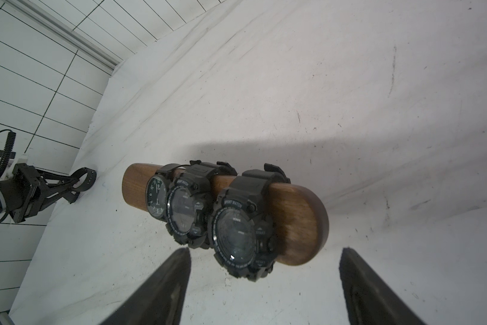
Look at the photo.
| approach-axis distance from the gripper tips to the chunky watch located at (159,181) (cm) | 7.8 |
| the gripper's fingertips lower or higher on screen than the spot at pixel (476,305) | higher |
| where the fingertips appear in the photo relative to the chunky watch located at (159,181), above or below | below |
